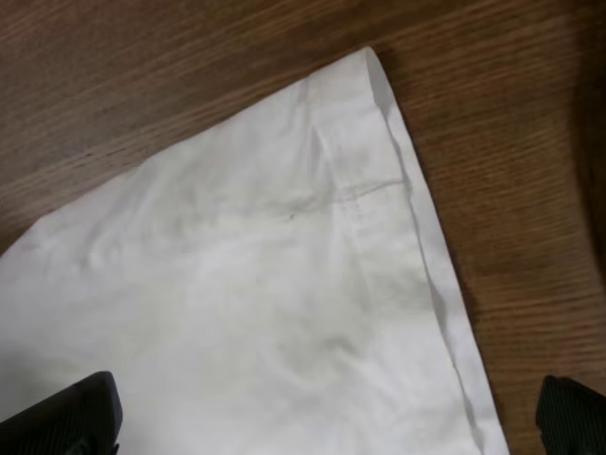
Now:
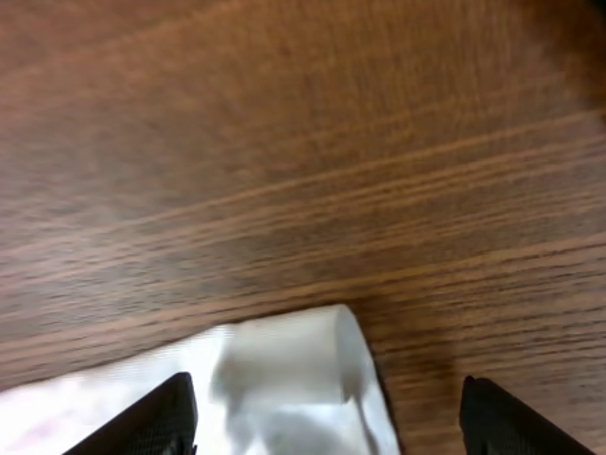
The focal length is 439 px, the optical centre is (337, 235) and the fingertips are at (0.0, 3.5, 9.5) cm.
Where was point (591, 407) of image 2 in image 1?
[534, 103]
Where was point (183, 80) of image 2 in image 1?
out of view
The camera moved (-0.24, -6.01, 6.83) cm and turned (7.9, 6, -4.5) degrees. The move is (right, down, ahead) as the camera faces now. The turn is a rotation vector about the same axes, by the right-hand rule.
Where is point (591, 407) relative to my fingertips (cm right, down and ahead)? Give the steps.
Same point in image 1: (534, 103)
Lens distortion: small
Without the rotation = (534, 103) rotated by (-7.9, -6, 4.5) degrees = (483, 184)
Parallax in y = 184 - 407 = -223 px
Pixels from centre = 184 - 235 = -51 px
Depth = (focal length × move down - pixels from centre × move ahead) / parallax = (439 × (-6.01) - (-51) × 6.83) / (-223) = (-2638.39 - (-348.33)) / (-223) = -2290.06 / (-223) = 10.3 cm
Right of the camera = (x - centre x) × depth / focal length = (591 - 337) × 10.3 / 439 = 6.0 cm
Down from the camera = (y - centre y) × depth / focal length = (407 - 235) × 10.3 / 439 = 4.0 cm
From the fingertips = (right, down, depth) - fingertips = (6.0, 4.0, 10.3) - (0.0, 3.5, 9.5) = (6.0, 0.5, 0.8) cm
Between the fingers? no
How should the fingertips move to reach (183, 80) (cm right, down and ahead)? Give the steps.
Same point in image 1: out of view, so can't triangulate
Depth ≈ 10.6 cm
Right of the camera = (x - centre x) × depth / focal length = (183 - 337) × 10.6 / 439 = -3.7 cm
Down from the camera = (y - centre y) × depth / focal length = (80 - 235) × 10.6 / 439 = -3.7 cm
From the fingertips = (right, down, depth) - fingertips = (-3.7, -3.7, 10.6) - (0.0, 3.5, 9.5) = (-3.7, -7.2, 1.1) cm
Between the fingers? no
